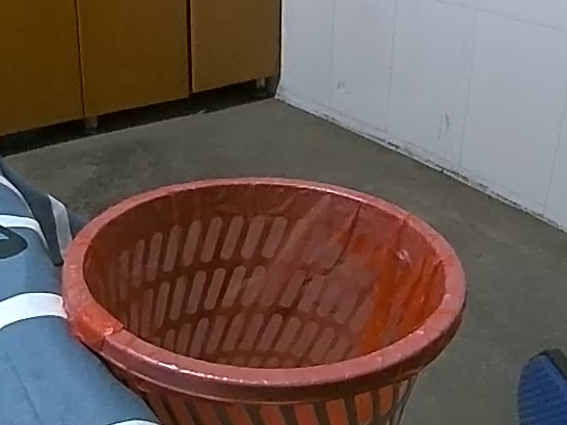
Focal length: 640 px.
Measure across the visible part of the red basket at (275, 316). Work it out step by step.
Actual size ≈ 25.5 cm
Edge pixels: (83, 230), (404, 403)
Size in the image = √((404 − 83)² + (403 − 230)²) = 365 px
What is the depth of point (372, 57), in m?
1.907
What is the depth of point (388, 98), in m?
1.895
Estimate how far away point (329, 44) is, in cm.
205.5
